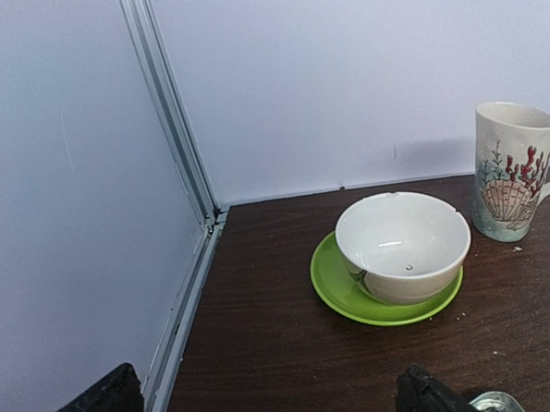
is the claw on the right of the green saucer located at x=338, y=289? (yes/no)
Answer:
No.
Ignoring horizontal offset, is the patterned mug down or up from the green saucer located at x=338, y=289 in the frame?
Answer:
up
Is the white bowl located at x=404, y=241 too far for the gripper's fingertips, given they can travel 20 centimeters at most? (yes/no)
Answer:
Yes.
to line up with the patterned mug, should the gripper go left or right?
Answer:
right
